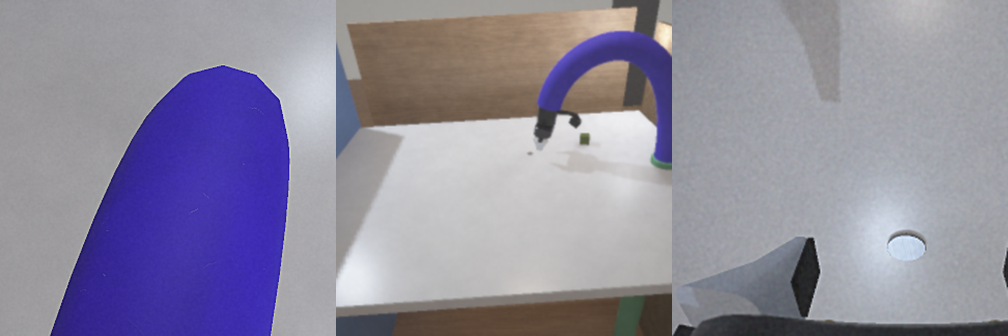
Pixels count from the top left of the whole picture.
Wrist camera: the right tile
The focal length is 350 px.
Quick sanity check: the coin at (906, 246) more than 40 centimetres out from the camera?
No.
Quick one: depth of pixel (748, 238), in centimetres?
19.2 centimetres.
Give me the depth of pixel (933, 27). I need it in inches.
4.3 inches.
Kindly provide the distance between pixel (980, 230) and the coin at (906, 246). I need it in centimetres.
3.7 centimetres.
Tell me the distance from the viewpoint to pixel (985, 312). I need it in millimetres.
199 millimetres.
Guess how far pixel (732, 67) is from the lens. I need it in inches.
5.3 inches.
